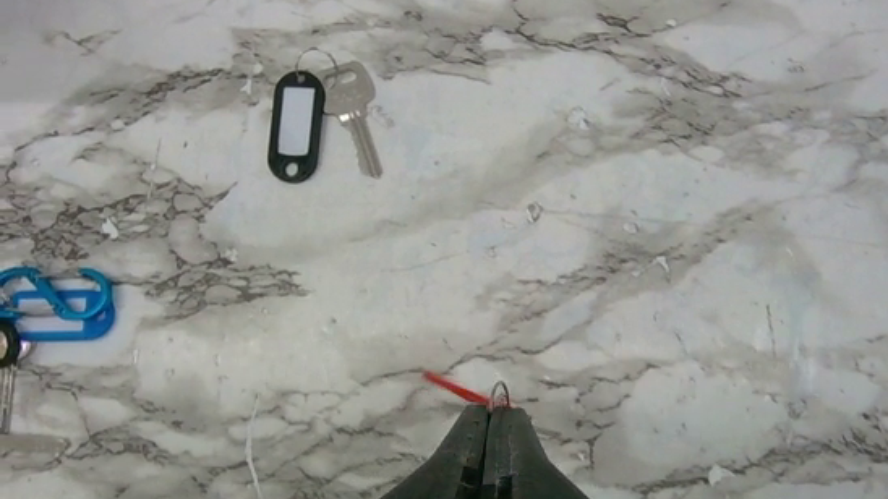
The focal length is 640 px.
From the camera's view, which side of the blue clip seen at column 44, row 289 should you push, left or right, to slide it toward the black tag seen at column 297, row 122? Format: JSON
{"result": "left"}
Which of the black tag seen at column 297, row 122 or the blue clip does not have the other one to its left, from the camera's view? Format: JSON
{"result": "the blue clip"}
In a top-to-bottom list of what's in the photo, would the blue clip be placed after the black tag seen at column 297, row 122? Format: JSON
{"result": "yes"}
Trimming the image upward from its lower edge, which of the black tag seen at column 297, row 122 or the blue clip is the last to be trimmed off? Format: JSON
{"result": "the black tag"}
